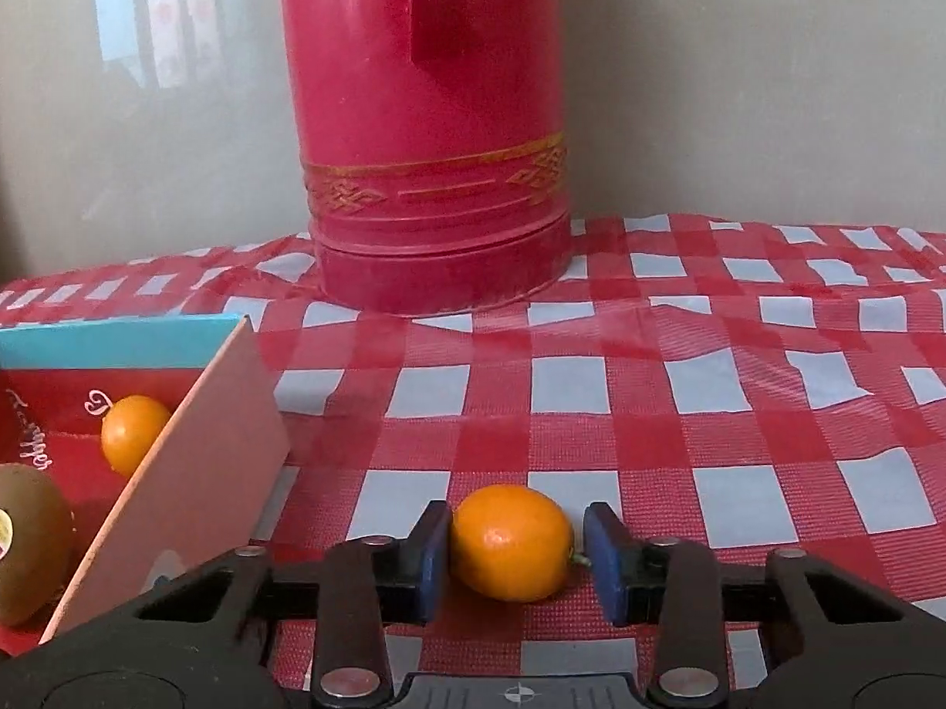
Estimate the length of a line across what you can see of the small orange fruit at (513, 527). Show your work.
Real size ≈ 3.1 cm
Opposite edges: (513, 484), (513, 602)
Apparent size = 602 - 484 = 118 px
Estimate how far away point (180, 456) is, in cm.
12.8
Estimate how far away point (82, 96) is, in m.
0.344
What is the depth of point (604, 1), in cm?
31.9
